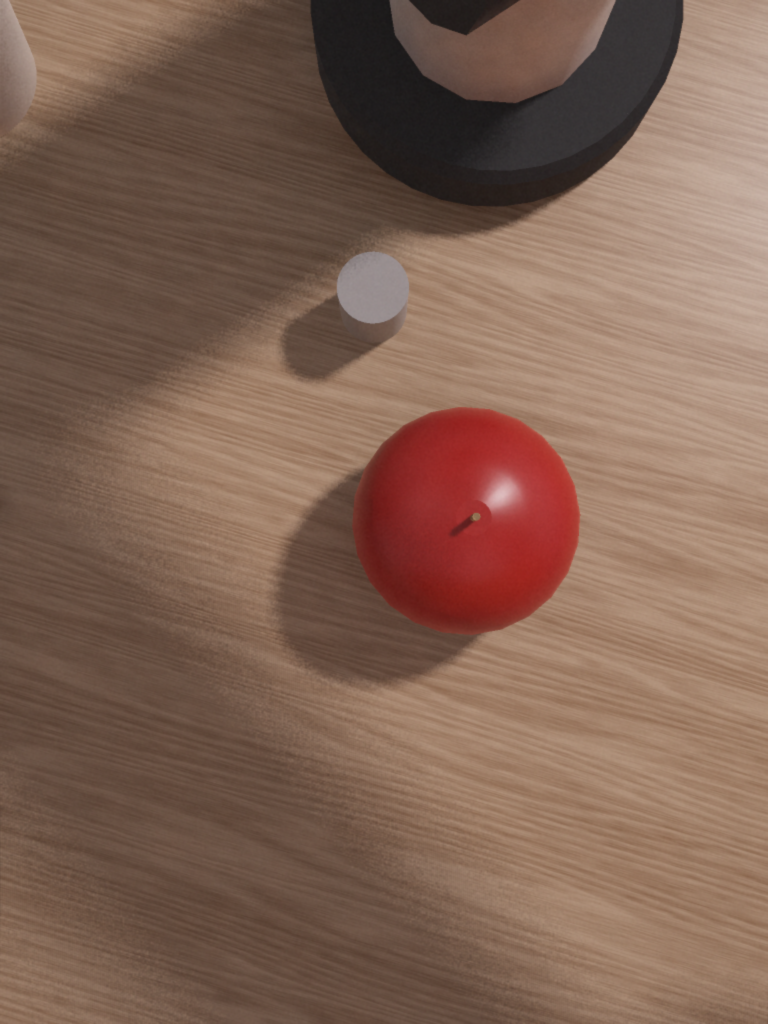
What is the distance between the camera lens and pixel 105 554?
0.447 meters

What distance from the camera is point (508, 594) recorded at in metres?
0.379

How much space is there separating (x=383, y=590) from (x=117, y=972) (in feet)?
0.638

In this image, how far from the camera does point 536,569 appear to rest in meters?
0.379

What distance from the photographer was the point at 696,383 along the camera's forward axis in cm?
45.0

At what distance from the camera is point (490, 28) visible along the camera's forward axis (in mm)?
361

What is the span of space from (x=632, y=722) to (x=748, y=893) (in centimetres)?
8.2

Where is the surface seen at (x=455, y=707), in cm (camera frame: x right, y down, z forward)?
(2.9, 7.9, 44.5)

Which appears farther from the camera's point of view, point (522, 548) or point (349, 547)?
point (349, 547)

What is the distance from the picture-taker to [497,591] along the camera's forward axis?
0.377 m

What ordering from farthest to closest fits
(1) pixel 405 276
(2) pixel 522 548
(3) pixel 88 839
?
(3) pixel 88 839
(1) pixel 405 276
(2) pixel 522 548

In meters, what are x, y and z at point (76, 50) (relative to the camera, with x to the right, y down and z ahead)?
(-0.127, -0.190, 0.455)

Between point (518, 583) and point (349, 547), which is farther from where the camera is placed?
point (349, 547)

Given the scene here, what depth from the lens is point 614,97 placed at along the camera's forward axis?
419 millimetres

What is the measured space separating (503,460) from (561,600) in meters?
0.094

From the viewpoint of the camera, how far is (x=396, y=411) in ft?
1.475

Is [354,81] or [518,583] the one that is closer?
[518,583]

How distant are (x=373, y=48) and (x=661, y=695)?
0.910 ft

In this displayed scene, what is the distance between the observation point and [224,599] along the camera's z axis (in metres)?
0.447

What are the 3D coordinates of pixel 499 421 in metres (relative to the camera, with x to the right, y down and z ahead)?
(0.041, -0.032, 0.390)

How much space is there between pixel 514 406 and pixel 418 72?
5.27 inches

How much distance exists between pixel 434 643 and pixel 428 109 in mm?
208

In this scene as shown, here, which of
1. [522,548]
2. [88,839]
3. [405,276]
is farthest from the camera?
[88,839]
